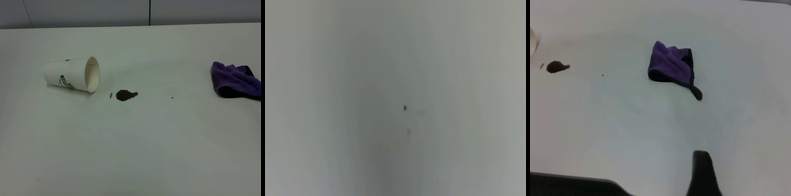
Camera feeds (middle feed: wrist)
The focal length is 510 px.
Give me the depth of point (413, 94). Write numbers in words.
four hundred fifty-seven millimetres

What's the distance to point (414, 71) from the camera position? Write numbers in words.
four hundred fifty-seven millimetres

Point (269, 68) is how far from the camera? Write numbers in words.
four hundred eighty-two millimetres

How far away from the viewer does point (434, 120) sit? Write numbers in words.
four hundred fifty-two millimetres

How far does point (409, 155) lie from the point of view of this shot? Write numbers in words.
four hundred fifty-five millimetres

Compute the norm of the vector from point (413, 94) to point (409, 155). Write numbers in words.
fifty-five millimetres

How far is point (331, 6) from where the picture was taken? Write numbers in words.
four hundred seventy-four millimetres

